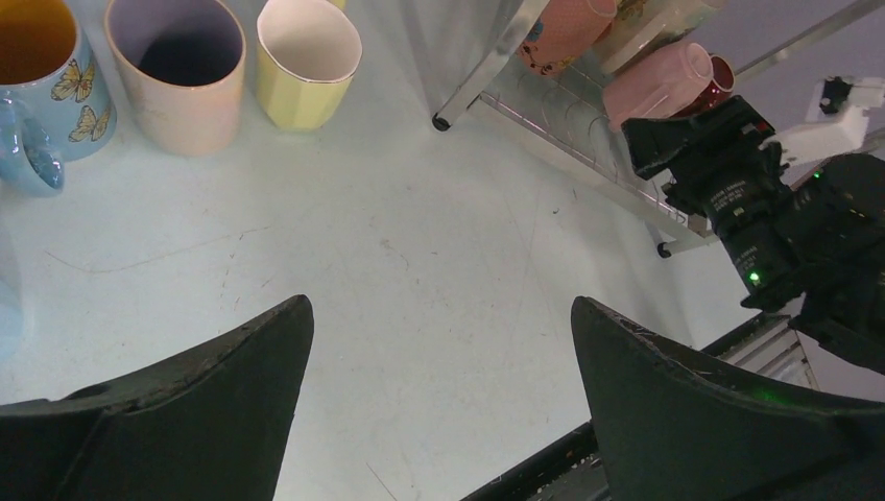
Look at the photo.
the light blue cup distance along gripper axis	0.180 m.
estimated depth of the mug at (176, 39)	0.357 m.
left or right the mug at (176, 39)	Left.
